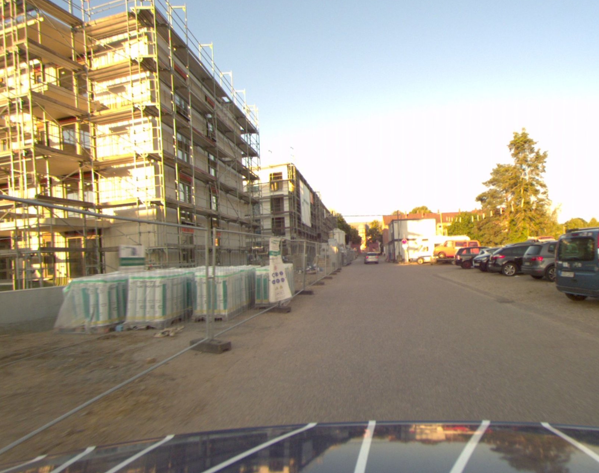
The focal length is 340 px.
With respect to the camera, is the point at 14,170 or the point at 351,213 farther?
the point at 351,213

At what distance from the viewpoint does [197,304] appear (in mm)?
8300

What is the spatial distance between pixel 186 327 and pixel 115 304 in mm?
1463

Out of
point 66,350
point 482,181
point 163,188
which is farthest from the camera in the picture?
point 482,181

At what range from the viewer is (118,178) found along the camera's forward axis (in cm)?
1845

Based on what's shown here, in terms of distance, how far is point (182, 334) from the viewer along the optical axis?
307 inches

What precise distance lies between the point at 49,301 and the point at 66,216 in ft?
39.3

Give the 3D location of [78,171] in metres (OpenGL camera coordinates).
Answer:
(-9.04, 2.73, -17.07)

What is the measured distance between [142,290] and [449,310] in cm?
712

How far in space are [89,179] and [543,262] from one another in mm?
21106

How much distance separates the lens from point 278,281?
28.8 ft

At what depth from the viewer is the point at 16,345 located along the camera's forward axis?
8031 mm

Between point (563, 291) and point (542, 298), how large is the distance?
1808mm

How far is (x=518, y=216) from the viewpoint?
160 ft

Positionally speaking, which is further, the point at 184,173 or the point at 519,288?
the point at 184,173

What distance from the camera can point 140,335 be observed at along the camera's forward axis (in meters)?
7.73

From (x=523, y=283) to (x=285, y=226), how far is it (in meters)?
38.3

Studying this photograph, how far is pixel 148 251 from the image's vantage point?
51.5ft

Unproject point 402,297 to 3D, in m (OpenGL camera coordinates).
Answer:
(3.58, -2.09, -10.92)

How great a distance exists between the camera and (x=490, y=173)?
5926cm

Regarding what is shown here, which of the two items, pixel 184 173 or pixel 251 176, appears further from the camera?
pixel 251 176

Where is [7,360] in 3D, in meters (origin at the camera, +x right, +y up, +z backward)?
(-4.77, -2.12, -6.86)

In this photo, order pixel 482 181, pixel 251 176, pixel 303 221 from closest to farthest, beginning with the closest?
pixel 251 176 → pixel 303 221 → pixel 482 181
